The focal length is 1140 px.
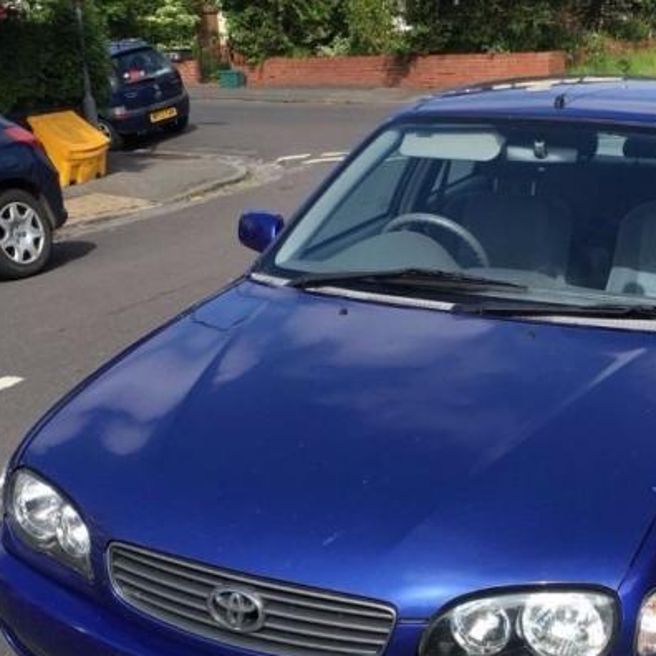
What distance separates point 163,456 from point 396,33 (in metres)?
26.8

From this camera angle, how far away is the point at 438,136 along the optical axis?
409cm

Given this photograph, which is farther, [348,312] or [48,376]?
[48,376]

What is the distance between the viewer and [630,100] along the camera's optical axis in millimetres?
4052

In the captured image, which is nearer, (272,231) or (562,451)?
(562,451)

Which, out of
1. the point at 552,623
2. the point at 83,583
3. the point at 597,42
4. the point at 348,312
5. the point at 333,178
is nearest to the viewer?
the point at 552,623

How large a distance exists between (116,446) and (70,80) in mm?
14053

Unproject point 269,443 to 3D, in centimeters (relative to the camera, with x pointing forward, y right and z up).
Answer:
(269, -14, -27)

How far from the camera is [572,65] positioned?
26.8 metres

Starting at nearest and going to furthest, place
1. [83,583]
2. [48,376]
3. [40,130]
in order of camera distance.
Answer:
[83,583], [48,376], [40,130]

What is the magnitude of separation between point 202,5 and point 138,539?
3152cm

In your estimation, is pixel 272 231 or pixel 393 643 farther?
pixel 272 231

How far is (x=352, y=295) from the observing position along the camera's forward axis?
3540 millimetres

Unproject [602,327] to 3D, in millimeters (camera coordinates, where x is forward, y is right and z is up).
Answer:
(3170, 774, 3)

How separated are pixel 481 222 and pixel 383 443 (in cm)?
132

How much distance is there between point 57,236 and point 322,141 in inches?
306

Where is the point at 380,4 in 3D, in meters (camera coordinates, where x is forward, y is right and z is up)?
(28.65, 1.32, 8.05)

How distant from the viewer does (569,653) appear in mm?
2199

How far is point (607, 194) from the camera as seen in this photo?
362 cm

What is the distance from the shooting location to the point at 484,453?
8.37ft

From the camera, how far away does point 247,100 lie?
27.1m

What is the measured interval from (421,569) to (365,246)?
5.72 feet

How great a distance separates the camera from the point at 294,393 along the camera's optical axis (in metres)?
2.92
